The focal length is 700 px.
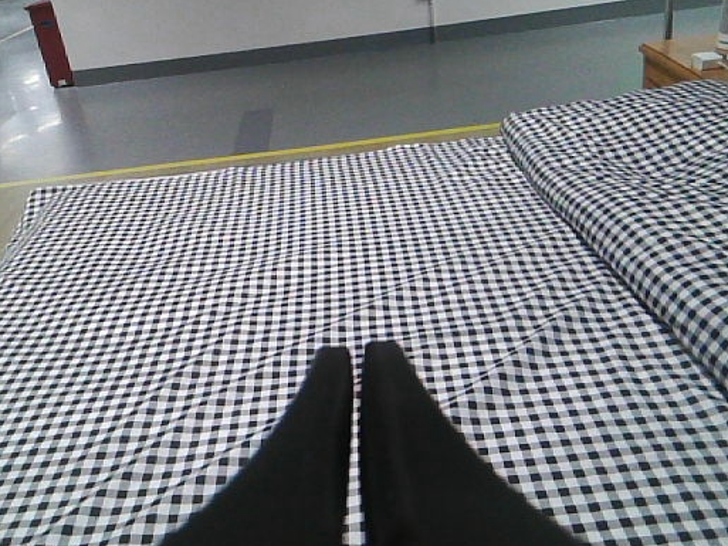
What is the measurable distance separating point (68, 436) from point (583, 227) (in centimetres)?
74.3

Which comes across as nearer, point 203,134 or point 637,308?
point 637,308

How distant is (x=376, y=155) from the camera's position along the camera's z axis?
148.6 cm

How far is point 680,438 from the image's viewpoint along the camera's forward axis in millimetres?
705

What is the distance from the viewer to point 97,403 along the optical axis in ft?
2.832

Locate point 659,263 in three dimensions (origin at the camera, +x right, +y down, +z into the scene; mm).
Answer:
(365, -13, 876)

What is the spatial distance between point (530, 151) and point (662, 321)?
0.515 metres

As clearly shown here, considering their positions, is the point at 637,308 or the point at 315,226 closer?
the point at 637,308

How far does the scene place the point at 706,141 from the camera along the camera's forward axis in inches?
45.43

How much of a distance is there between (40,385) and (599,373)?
0.685 metres

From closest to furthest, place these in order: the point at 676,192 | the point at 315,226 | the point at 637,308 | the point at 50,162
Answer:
the point at 637,308, the point at 676,192, the point at 315,226, the point at 50,162

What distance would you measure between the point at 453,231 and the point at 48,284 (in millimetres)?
667

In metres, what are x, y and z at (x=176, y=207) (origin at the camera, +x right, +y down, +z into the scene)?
(-0.368, -0.128, 1.374)

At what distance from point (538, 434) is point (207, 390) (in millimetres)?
386

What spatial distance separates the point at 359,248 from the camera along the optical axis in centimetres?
112.7

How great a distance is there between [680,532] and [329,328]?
47.1 centimetres

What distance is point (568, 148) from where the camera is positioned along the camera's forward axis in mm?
1247

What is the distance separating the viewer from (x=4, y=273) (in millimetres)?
1220

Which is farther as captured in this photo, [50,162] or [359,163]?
[50,162]

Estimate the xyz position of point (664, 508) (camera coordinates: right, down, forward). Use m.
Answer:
(0.264, 0.206, 0.642)

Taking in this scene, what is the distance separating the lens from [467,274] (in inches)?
40.20

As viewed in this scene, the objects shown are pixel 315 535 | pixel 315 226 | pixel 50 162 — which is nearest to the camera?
pixel 315 535

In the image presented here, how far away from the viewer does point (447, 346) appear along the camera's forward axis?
876 millimetres
